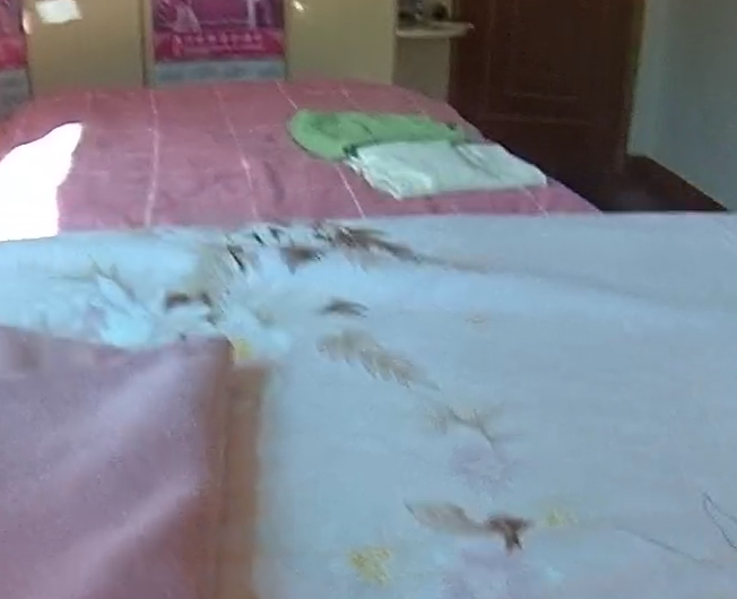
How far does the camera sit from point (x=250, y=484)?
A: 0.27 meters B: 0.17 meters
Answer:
A
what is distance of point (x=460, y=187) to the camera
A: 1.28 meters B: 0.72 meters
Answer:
A
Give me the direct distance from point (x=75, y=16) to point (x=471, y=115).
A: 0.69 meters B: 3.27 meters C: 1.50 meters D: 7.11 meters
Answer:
C
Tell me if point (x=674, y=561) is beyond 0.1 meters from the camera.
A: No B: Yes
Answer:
B
